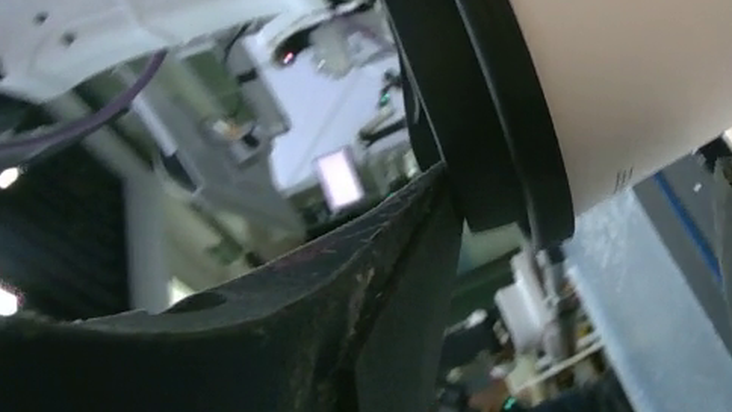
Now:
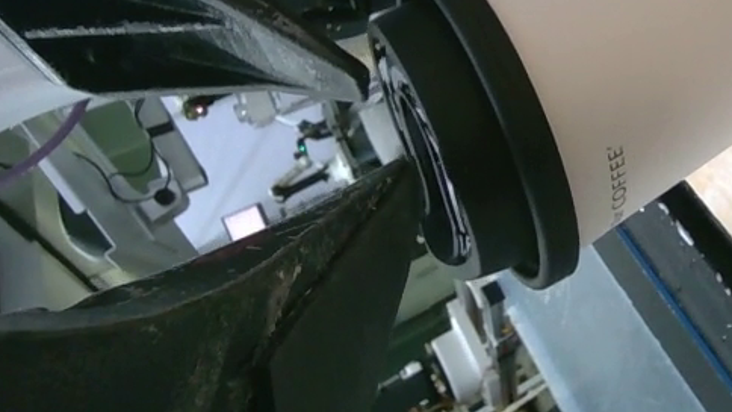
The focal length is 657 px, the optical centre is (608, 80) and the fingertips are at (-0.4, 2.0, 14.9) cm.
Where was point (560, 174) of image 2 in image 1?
[558, 171]
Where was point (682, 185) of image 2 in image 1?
[719, 141]
